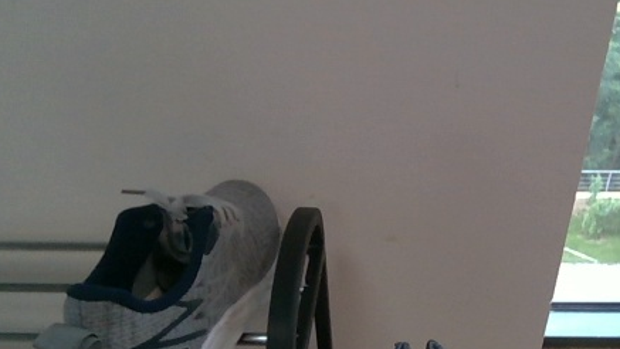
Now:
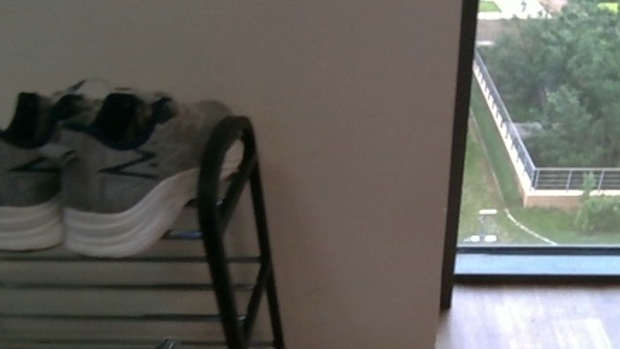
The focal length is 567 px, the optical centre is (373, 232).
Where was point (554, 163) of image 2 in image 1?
hidden
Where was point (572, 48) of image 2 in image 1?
hidden
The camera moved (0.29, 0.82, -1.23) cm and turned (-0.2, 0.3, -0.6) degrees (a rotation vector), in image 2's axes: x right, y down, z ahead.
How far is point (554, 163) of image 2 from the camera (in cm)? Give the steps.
Match in image 1: hidden, so can't triangulate
Depth ≈ 108.9 cm
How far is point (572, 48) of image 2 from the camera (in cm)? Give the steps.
Match in image 1: hidden, so can't triangulate
Depth ≈ 95.5 cm
